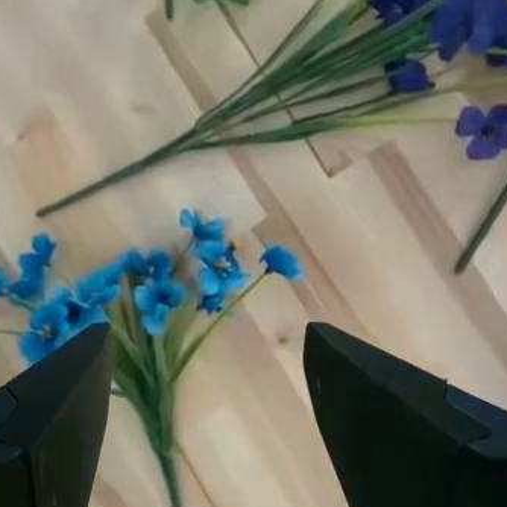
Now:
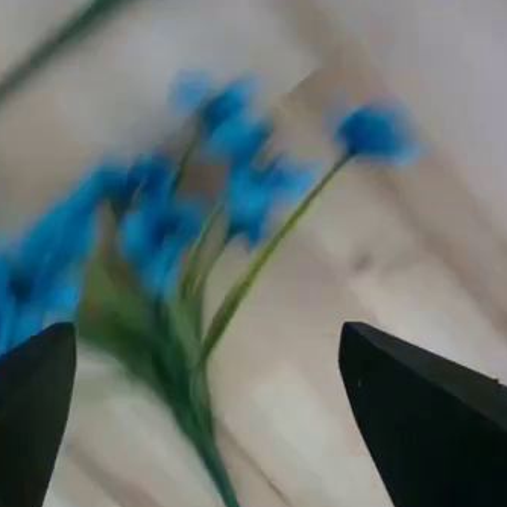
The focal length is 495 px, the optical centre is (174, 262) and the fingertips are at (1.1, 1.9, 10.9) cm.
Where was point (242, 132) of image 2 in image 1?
[217, 247]
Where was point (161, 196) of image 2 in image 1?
[162, 277]
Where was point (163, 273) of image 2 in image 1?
[156, 325]
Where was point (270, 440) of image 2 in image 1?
[210, 460]
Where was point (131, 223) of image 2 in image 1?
[141, 290]
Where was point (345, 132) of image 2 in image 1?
[265, 259]
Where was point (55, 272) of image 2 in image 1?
[96, 308]
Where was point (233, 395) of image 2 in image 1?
[188, 421]
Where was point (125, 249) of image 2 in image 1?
[135, 304]
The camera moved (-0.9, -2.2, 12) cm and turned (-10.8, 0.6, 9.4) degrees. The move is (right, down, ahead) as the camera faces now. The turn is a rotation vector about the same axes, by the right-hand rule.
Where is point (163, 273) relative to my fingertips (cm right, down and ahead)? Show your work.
In image 1: (156, 325)
Lens distortion: small
Corrected for the turn = (156, 325) rotated by (10.8, -0.6, -9.4) degrees = (154, 234)
Parallax in y = 234 - 273 = -39 px
Pixels from centre = 234 - 262 = -28 px
Depth = (focal length × move down - pixels from centre × move ahead) / parallax = (495 × (-2.2) - (-28) × 12) / (-39) = (-1089 - (-336)) / (-39) = -753 / (-39) = 19.3 cm
Right of the camera = (x - centre x) × depth / focal length = (163 - 174) × 19.3 / 495 = -0.4 cm
Down from the camera = (y - centre y) × depth / focal length = (273 - 262) × 19.3 / 495 = 0.4 cm
From the fingertips = (right, down, depth) - fingertips = (-0.4, 0.4, 19.3) - (1.1, 1.9, 10.9) = (-1.5, -1.5, 8.4) cm
Would the fingertips close on that exact spot? no
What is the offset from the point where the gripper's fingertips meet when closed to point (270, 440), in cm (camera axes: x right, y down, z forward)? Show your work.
In image 1: (210, 460)
Lens distortion: small
Corrected for the turn = (210, 460) rotated by (10.8, -0.6, -9.4) degrees = (226, 351)
Parallax in y = 351 - 440 = -89 px
Pixels from centre = 351 - 262 = 89 px
Depth = (focal length × move down - pixels from centre × move ahead) / parallax = (495 × (-2.2) - 89 × 12) / (-89) = (-1089 - 1068) / (-89) = -2157 / (-89) = 24.2 cm
Right of the camera = (x - centre x) × depth / focal length = (270 - 174) × 24.2 / 495 = 4.7 cm
Down from the camera = (y - centre y) × depth / focal length = (440 - 262) × 24.2 / 495 = 8.7 cm
From the fingertips = (right, down, depth) - fingertips = (4.7, 8.7, 24.2) - (1.1, 1.9, 10.9) = (3.6, 6.8, 13.3) cm
Would the fingertips close on that exact spot? no
